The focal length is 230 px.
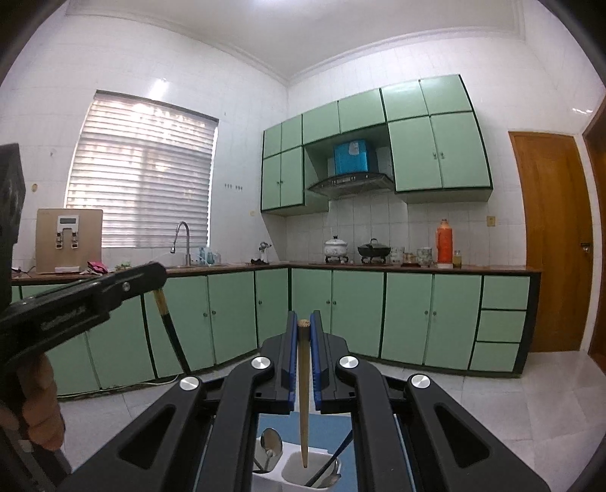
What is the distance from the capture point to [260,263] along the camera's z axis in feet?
6.730

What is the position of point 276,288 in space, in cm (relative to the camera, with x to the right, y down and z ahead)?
(-23.7, 27.8, 211.1)

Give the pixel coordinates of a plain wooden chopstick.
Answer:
(303, 394)

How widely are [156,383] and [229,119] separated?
2.653m

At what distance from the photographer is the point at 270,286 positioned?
2.051 m

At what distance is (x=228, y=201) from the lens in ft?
7.515

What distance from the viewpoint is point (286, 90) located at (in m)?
2.921

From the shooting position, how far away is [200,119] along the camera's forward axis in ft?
6.370

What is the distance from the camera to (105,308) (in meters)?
0.079

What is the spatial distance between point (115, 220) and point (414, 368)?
102.76 inches

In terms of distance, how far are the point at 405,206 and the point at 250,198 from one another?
1.656m

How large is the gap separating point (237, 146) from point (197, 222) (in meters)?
1.014

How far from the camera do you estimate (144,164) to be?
1.557 meters

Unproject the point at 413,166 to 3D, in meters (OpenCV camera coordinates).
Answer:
(0.853, -0.710, 1.552)

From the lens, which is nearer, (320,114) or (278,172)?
(320,114)

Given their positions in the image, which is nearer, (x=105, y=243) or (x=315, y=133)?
(x=105, y=243)

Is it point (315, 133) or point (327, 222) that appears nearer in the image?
point (315, 133)

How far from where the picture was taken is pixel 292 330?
0.351ft
